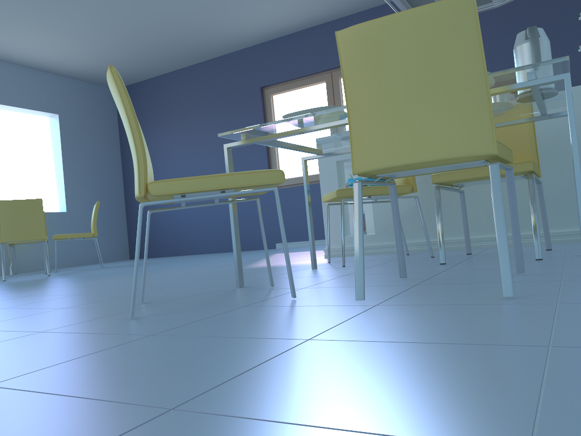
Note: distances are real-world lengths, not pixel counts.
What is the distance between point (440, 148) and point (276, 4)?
14.4ft

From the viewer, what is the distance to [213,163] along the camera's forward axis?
21.4ft

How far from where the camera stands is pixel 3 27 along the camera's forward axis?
5052mm

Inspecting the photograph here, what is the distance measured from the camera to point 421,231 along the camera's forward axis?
2.99 m

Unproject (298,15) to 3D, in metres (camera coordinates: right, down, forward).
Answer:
(0.08, -2.18, 5.41)

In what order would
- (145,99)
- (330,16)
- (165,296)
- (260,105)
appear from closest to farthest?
(165,296), (330,16), (260,105), (145,99)

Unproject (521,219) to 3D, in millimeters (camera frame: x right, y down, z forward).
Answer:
(1252, 11, 2724)

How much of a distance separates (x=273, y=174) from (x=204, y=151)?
5.29m

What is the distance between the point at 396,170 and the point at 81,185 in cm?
621

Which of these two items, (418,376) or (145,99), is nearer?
(418,376)

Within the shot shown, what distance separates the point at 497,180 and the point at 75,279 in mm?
3133

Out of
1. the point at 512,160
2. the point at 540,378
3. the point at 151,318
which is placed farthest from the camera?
the point at 512,160

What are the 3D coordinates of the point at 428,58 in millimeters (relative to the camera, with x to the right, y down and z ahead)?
(330, -382, 1203)

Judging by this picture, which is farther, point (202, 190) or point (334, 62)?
point (334, 62)

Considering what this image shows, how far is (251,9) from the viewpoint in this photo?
5.18 meters

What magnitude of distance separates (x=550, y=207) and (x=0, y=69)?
6.00 metres

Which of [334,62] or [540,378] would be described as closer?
[540,378]

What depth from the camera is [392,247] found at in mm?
3073

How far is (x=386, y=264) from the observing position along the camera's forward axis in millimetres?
2367

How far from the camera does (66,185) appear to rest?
651 centimetres

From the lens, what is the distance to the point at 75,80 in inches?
267

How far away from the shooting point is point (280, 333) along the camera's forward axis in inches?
38.8

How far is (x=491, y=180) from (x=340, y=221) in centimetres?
208
